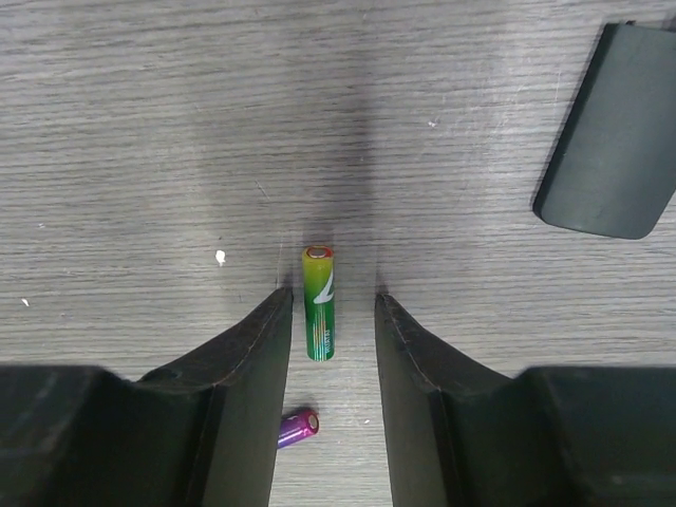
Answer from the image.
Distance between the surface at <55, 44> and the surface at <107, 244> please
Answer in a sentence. The vector from the surface at <55, 44> to the surface at <107, 244> has a length of 62 mm.
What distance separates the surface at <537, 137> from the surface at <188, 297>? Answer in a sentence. As the crow flies, the surface at <537, 137> to the surface at <188, 297> is 128 mm.
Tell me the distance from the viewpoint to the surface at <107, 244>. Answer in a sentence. The distance between the camera and the surface at <107, 244> comes out to 142 mm.
